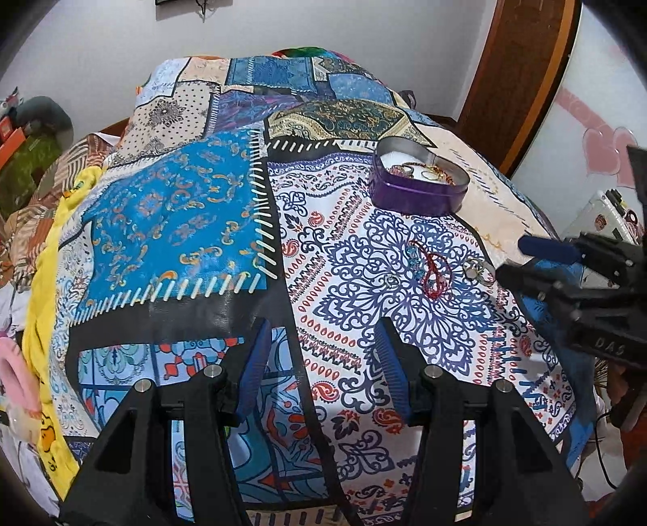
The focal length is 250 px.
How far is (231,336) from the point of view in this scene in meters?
0.141

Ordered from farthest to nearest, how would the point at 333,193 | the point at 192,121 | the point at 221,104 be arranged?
the point at 221,104, the point at 192,121, the point at 333,193

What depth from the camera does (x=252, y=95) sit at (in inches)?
18.84

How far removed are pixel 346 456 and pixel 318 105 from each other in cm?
38.2

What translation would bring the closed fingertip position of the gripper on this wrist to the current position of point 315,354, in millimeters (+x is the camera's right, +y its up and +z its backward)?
(-5, -21, -10)

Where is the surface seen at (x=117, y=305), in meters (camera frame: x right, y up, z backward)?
(-0.149, -0.032, -0.131)

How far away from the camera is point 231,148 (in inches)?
10.54

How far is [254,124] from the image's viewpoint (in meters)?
0.319

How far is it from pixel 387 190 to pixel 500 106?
1994 mm

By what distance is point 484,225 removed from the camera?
200mm

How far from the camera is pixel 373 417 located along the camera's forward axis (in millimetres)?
108

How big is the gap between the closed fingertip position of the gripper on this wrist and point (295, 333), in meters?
0.027

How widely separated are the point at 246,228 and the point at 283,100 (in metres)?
0.391

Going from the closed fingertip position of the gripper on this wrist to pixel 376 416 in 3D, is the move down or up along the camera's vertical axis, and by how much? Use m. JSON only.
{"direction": "down", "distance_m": 0.045}

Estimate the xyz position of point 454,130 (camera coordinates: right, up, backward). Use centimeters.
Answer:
(117.6, 117.6, -180.4)

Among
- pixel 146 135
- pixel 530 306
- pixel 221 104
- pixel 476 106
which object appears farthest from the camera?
pixel 476 106

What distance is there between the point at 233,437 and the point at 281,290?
103mm

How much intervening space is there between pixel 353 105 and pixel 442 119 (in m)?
2.110

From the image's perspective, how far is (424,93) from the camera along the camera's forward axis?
157.2cm

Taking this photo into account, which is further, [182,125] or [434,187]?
[182,125]

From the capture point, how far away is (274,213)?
7.65 inches

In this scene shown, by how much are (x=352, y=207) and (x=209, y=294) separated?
5.22 inches

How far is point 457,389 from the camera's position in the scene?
0.060 metres

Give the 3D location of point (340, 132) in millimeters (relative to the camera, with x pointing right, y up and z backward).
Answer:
(21, 164, -289)

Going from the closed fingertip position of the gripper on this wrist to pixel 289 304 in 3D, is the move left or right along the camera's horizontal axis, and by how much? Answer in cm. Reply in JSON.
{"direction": "left", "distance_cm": 2.2}

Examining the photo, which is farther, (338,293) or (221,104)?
(221,104)

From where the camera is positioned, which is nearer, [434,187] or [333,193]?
[434,187]
